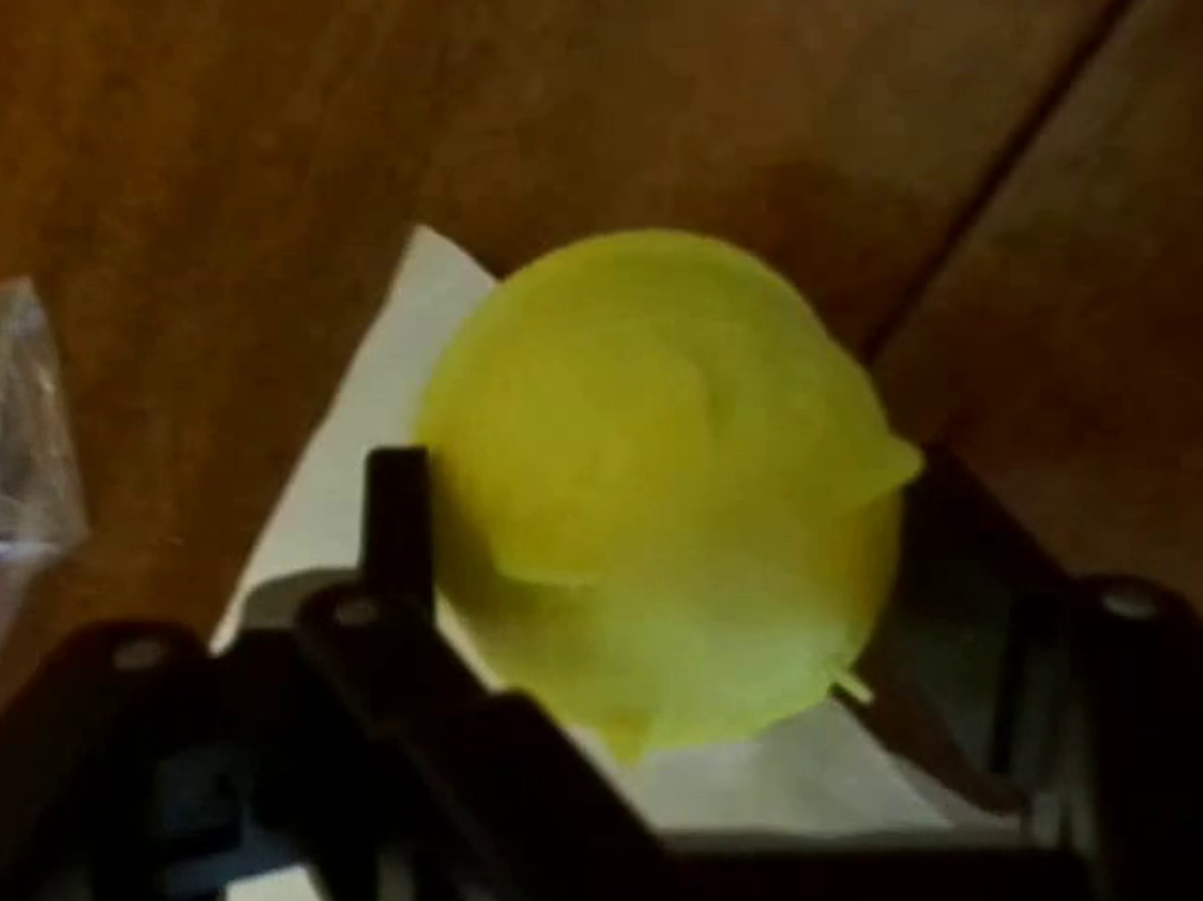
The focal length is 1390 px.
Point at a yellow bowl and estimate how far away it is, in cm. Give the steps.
Position in the image: (658, 487)
Edge pixels: (613, 233), (731, 742)
Size in pixels = sqrt((731 - 613)^2 + (742 - 233)^2) = 522 px
Real size ≈ 5.7 cm
Distance from the camera = focal length * real size / size in pixels = 1390 * 5.7 / 522 = 15.2 cm
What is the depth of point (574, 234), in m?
0.216
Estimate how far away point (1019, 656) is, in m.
0.129
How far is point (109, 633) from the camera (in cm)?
11.7
